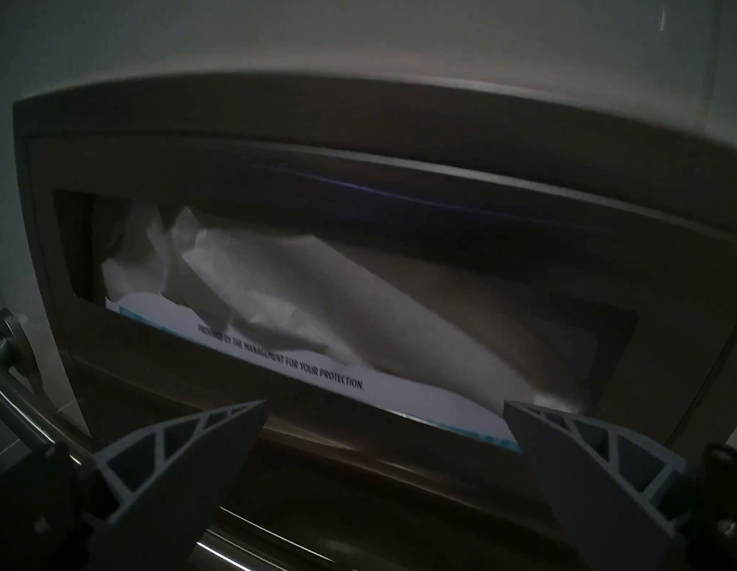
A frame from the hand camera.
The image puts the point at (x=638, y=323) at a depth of 10.8 cm.
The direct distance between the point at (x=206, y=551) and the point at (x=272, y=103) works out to 23.1 cm.
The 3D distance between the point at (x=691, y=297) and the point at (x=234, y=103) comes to 17.9 cm.
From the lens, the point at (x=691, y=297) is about 9.8 cm away.
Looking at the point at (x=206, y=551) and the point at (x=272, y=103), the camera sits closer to the point at (x=272, y=103).
